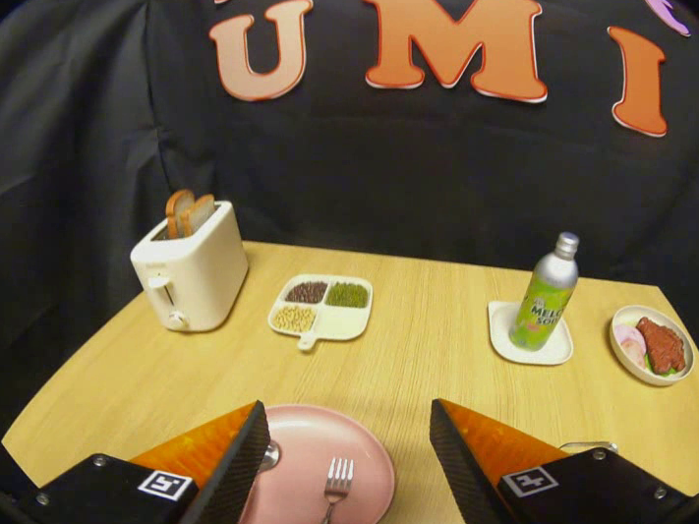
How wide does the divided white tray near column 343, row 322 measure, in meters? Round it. About 0.17 meters
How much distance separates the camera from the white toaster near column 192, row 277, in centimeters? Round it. About 42 centimeters
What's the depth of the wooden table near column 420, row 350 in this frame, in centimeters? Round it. About 45 centimeters
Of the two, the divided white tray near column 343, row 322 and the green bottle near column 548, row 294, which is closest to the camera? The green bottle
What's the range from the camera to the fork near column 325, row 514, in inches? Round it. About 9 inches
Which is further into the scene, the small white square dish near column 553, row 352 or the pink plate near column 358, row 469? The small white square dish
